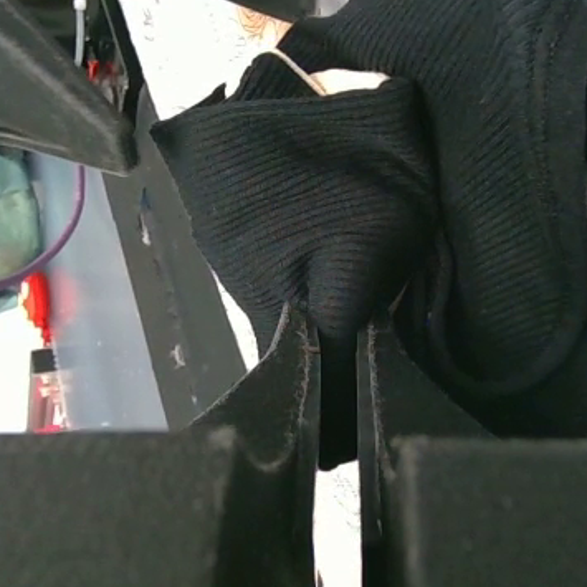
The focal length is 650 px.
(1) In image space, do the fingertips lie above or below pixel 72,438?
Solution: above
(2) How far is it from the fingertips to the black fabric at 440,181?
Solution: around 1.6 in
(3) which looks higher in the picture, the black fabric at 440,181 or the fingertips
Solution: the black fabric at 440,181
